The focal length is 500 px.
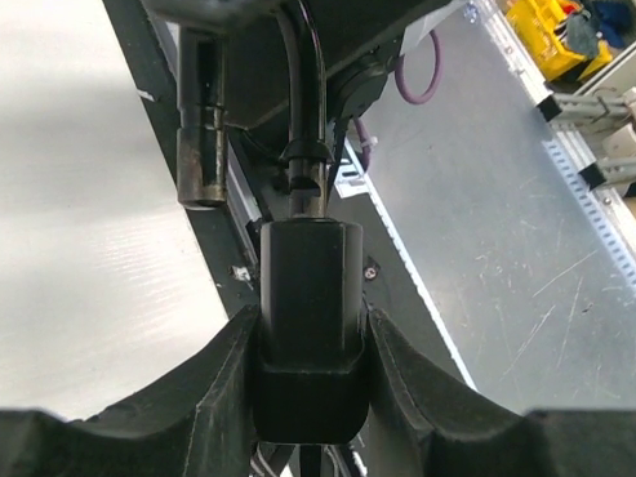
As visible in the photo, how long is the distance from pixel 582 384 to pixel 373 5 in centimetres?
45.5

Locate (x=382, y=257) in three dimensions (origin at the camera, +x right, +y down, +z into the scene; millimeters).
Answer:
(51, 15, 399)

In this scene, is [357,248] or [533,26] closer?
[357,248]

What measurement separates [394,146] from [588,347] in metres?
0.283

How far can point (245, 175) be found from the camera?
14.44 inches

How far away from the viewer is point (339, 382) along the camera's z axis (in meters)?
0.103

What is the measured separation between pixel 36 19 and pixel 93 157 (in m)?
0.112

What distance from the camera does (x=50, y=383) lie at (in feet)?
0.803

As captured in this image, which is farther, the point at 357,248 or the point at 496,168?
the point at 496,168

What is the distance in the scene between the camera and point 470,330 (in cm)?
41.5

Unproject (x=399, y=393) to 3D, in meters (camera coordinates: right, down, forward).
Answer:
(0.014, 0.027, 0.085)

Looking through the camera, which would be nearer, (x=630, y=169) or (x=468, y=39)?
(x=468, y=39)

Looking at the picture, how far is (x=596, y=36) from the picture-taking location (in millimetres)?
2656

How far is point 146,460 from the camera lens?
5.0cm

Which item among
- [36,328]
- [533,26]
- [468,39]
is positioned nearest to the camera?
[36,328]

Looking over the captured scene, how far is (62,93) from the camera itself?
12.80 inches

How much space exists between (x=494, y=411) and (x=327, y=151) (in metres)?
0.064

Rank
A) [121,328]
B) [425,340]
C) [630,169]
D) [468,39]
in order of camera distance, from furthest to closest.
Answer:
[630,169]
[468,39]
[425,340]
[121,328]

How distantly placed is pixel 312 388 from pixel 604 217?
0.672 metres

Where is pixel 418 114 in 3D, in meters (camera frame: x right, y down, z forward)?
(0.106, -0.131, 0.531)

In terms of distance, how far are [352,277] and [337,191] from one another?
0.306 meters

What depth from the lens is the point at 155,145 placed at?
344mm

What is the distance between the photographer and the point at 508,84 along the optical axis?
0.689 m
